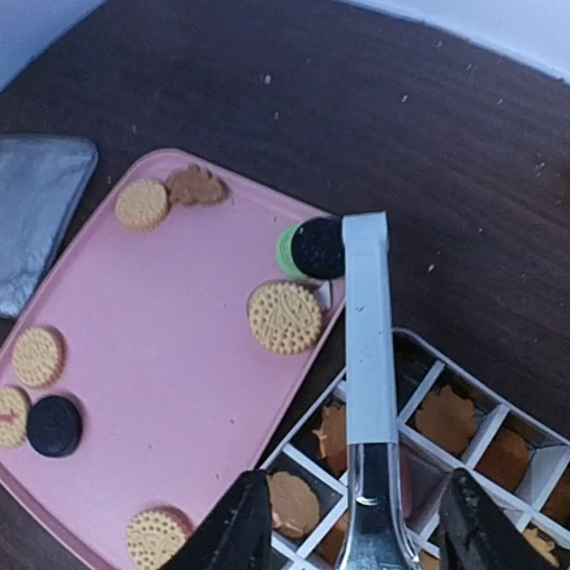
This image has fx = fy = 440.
If a gradient fades the image to black at its top edge, which of the round tan cookie near x=284, y=312 or the black cookie near x=52, y=427 would be dimmed more?

the round tan cookie

To swap the round tan cookie near x=284, y=312 and the black cookie near x=52, y=427, which way should someone at the camera slide the round tan cookie near x=284, y=312, left or right?

left

Seen from the camera, in which direction would pushing the round tan cookie near x=284, y=312 sideways first bring it nearer to the tan biscuit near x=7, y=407: left or right?

left

With 12 o'clock as straight ahead, which is closer to the direction of the black cookie near x=52, y=427 for a viewer in front of the camera looking back at it: 3 o'clock or 9 o'clock?

3 o'clock

